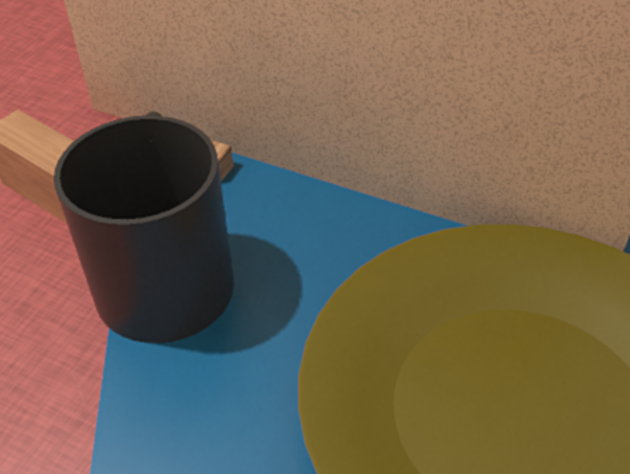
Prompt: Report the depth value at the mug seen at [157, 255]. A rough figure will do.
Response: Somewhere near 40 cm.

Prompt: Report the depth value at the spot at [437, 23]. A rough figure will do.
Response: Somewhere near 43 cm.

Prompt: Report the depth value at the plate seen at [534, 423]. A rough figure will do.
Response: Somewhere near 41 cm.

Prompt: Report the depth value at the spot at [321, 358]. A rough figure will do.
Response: Somewhere near 42 cm.

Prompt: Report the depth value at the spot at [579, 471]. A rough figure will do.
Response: Somewhere near 39 cm.

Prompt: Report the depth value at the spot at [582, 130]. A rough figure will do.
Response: Somewhere near 43 cm.

